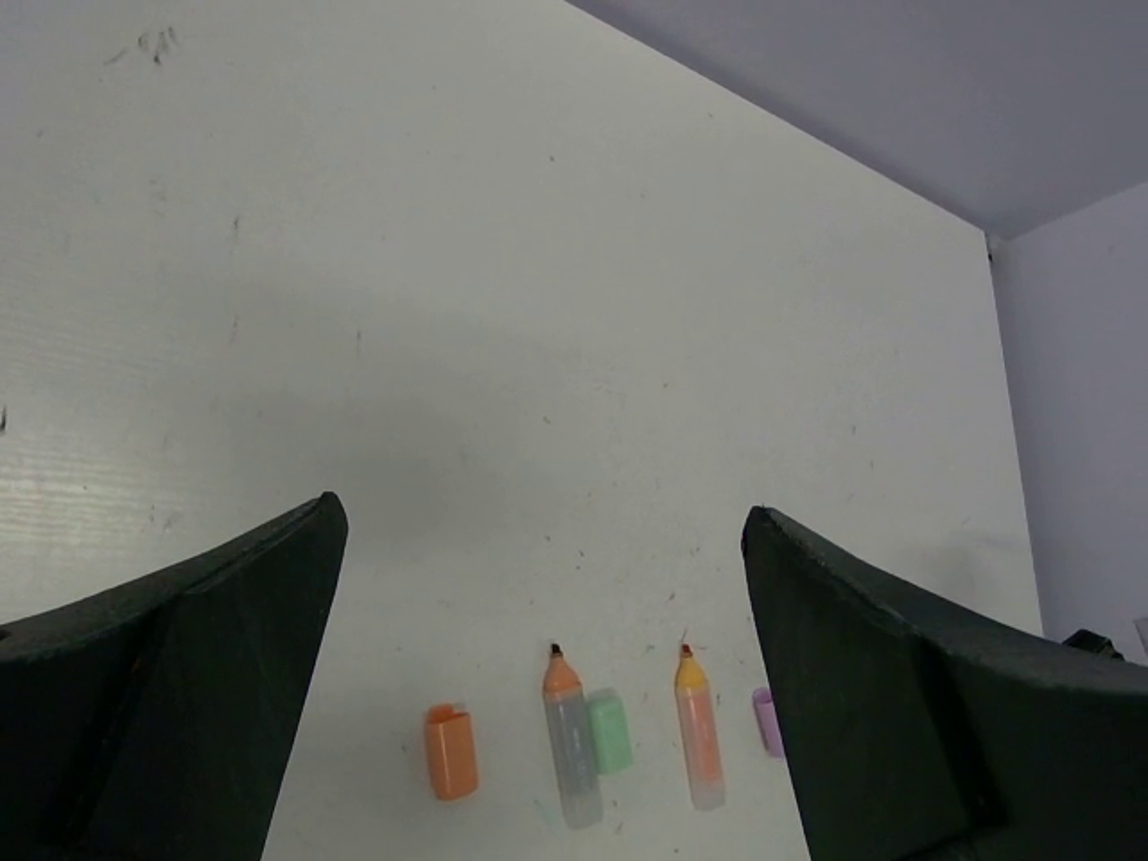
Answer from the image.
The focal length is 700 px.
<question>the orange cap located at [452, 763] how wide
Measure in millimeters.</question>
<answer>24 mm.</answer>
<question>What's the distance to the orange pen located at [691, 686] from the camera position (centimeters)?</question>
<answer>46.1 cm.</answer>
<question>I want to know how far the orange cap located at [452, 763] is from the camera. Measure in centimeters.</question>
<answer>36.2 cm.</answer>
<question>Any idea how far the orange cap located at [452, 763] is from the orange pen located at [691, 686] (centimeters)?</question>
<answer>17.2 cm.</answer>
